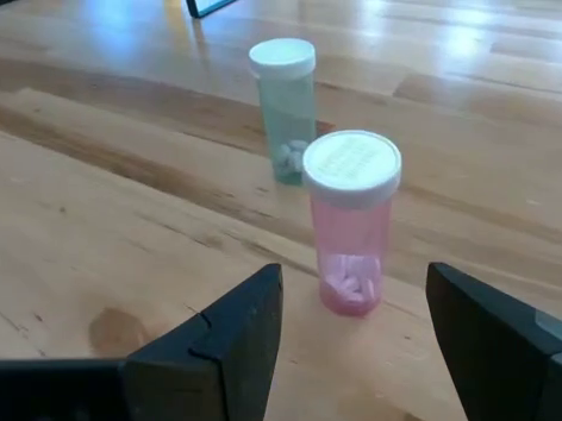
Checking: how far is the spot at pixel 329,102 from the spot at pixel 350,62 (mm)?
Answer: 61 millimetres
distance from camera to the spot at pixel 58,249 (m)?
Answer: 0.178 metres
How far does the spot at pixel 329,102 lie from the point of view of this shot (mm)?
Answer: 244 millimetres
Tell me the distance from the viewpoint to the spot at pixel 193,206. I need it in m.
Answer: 0.187 metres
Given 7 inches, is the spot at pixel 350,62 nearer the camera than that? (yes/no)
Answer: no
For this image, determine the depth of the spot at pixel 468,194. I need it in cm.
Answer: 17.3 centimetres
